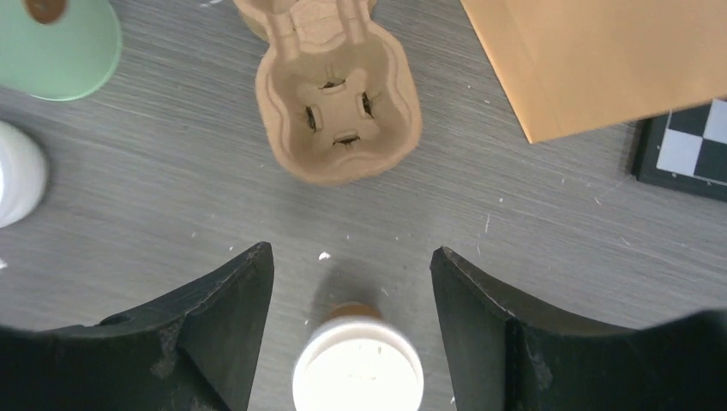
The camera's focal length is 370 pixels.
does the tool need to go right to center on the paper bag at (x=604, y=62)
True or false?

True

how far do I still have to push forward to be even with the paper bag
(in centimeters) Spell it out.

Thirteen centimetres

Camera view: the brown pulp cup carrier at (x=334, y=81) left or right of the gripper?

Left

